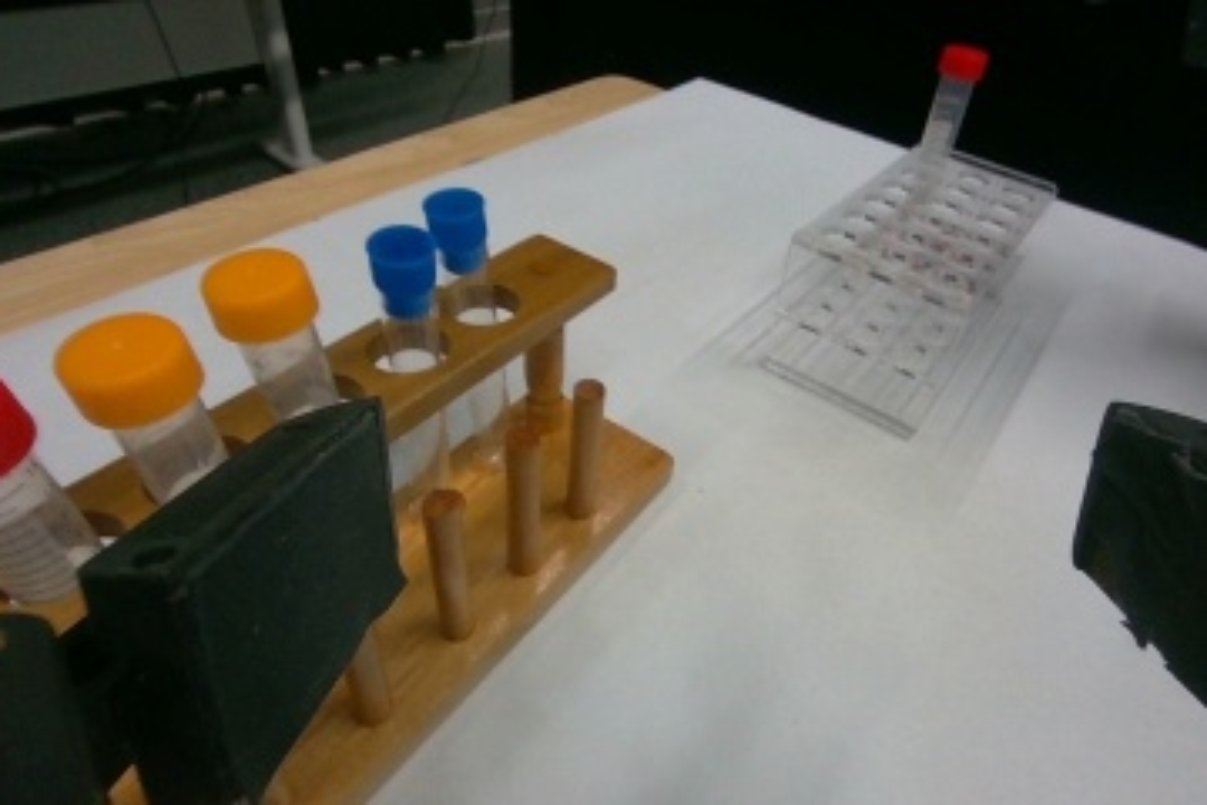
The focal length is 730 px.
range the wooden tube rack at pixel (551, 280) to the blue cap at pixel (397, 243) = 3 in
